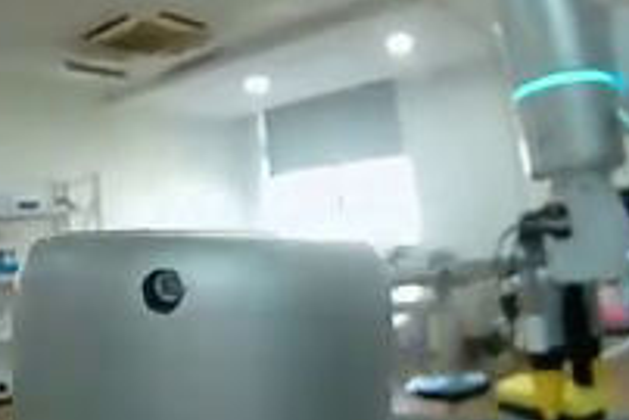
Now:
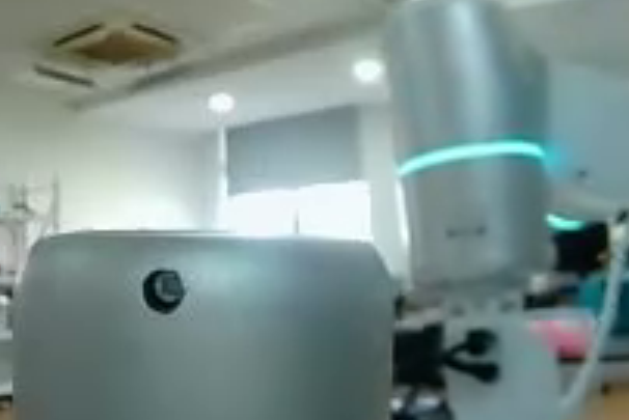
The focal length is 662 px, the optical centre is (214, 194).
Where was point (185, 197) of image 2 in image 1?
[226, 182]
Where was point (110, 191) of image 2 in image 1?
[151, 180]
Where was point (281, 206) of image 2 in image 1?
[325, 185]
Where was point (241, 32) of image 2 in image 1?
[269, 14]
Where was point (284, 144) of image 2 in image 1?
[323, 123]
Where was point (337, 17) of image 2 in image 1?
out of view
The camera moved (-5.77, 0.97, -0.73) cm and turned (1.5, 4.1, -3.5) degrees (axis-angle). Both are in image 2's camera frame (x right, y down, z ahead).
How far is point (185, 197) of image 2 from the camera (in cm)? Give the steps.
In image 1: (226, 182)
Lens distortion: small
With the camera's turn undone = (226, 182) rotated by (-1.5, -4.1, 3.5) degrees = (179, 199)
Disparity in x = 179 - 185 = -6 px, too small to triangulate
Depth ≈ 649.9 cm
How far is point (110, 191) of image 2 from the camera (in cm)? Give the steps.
In image 1: (151, 180)
Lens distortion: small
With the camera's turn undone = (151, 180) rotated by (-1.5, -4.1, 3.5) degrees = (103, 192)
Disparity in x = 103 - 110 = -7 px, too small to triangulate
Depth ≈ 596.3 cm
